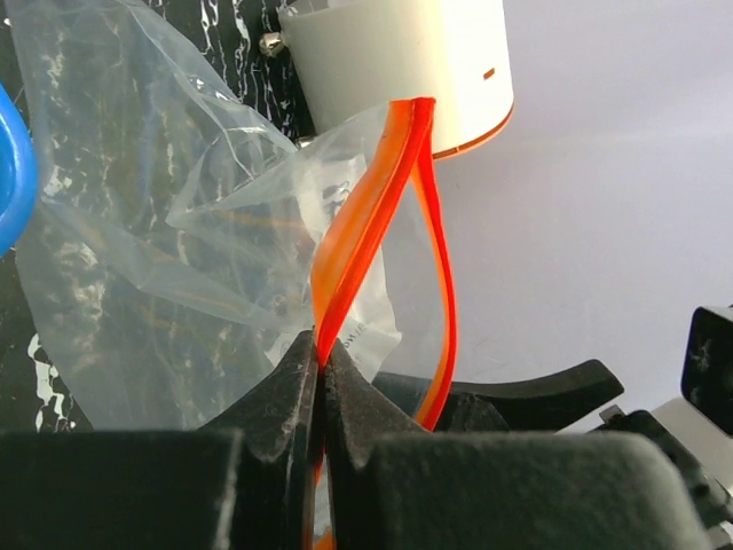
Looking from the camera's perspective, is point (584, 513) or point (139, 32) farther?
point (139, 32)

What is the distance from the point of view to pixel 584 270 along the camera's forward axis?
72.6 centimetres

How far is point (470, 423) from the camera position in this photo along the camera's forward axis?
0.221m

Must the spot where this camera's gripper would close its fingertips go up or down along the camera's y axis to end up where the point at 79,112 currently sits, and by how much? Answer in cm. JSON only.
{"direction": "up", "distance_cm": 13.7}

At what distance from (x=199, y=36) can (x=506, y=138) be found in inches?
19.23

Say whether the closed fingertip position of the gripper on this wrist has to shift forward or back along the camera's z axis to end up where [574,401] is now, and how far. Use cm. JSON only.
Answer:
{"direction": "forward", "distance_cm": 7.1}

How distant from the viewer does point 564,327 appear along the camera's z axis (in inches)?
28.79

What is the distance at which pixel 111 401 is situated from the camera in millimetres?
368

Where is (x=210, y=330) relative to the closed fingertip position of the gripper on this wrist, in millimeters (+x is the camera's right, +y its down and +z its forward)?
(-125, 29, 281)

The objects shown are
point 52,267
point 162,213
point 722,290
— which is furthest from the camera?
point 722,290

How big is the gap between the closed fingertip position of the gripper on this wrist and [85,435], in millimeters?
117

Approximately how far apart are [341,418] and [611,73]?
0.798 m

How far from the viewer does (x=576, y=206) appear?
0.735 metres

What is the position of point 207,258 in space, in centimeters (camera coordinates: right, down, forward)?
(-15.0, -1.6, 45.7)

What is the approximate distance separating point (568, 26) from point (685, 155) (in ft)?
0.824

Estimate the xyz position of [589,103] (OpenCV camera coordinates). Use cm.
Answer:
(31.9, -24.6, 73.7)

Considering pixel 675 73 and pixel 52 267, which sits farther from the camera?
pixel 675 73

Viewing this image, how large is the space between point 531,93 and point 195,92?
20.68 inches

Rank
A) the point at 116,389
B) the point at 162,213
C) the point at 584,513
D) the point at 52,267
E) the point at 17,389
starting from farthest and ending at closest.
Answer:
the point at 162,213, the point at 116,389, the point at 52,267, the point at 17,389, the point at 584,513

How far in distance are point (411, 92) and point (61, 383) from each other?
0.403 m

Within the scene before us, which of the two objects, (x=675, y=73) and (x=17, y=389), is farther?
(x=675, y=73)

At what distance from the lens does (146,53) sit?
0.398 metres

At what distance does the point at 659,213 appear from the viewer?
27.43 inches

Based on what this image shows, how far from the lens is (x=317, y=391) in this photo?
0.339 ft

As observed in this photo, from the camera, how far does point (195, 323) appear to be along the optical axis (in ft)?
1.390

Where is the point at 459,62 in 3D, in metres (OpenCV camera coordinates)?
(0.090, -0.206, 0.490)

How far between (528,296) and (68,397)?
2.020ft
